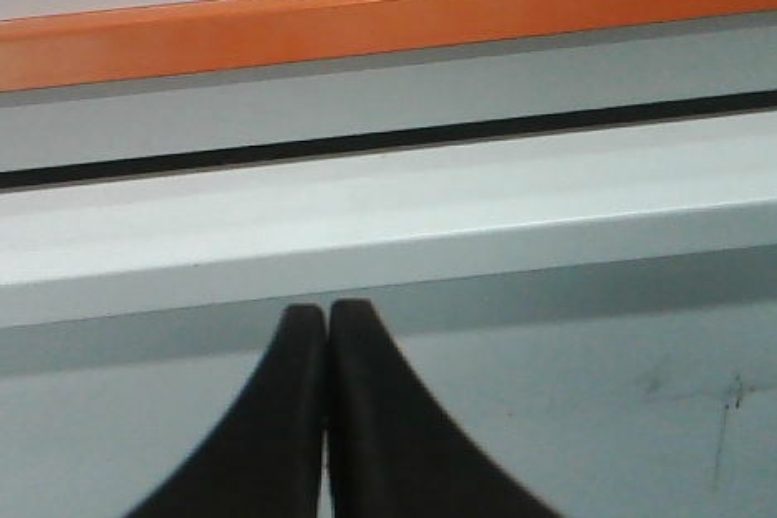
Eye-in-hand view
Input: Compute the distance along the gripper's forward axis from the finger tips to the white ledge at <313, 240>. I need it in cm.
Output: 15.7 cm more.
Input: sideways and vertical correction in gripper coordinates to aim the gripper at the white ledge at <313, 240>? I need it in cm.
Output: Move the gripper 0.2 cm left and 6.4 cm down.
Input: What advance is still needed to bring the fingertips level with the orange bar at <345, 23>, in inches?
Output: Around 7.4 in forward.
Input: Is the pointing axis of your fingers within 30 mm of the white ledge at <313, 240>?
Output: no
